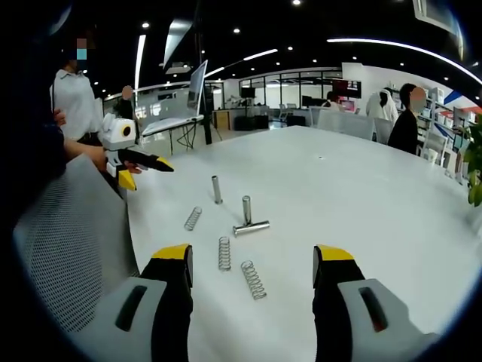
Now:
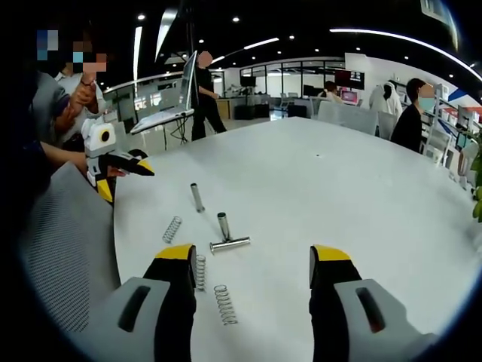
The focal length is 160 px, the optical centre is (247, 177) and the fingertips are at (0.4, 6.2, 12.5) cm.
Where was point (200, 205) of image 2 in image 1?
[219, 197]
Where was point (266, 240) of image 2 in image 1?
[282, 226]
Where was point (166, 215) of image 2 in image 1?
[186, 206]
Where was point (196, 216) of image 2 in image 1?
[215, 207]
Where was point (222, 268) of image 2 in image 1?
[246, 249]
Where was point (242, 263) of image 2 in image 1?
[263, 243]
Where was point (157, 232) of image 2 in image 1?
[177, 221]
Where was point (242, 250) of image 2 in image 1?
[262, 232]
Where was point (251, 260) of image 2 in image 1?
[271, 240]
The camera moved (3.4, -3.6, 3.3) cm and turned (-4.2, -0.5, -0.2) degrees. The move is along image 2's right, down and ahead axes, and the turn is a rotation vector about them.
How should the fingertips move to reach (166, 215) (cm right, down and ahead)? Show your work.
In image 1: (186, 206)
Lens distortion: too large to triangulate
Depth by eye ≈ 28.2 cm
Right of the camera ≈ -16.0 cm
Down from the camera ≈ 7.5 cm
Offset = (right, down, depth) - fingertips = (-16.0, 7.5, 28.2) - (0.4, 6.2, 12.5) = (-16.4, 1.3, 15.7) cm
Between the fingers? no
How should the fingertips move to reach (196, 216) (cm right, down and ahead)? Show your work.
In image 1: (215, 207)
Lens distortion: too large to triangulate
Depth by eye ≈ 27.8 cm
Right of the camera ≈ -9.5 cm
Down from the camera ≈ 7.3 cm
Offset = (right, down, depth) - fingertips = (-9.5, 7.3, 27.8) - (0.4, 6.2, 12.5) = (-9.9, 1.1, 15.3) cm
Between the fingers? no
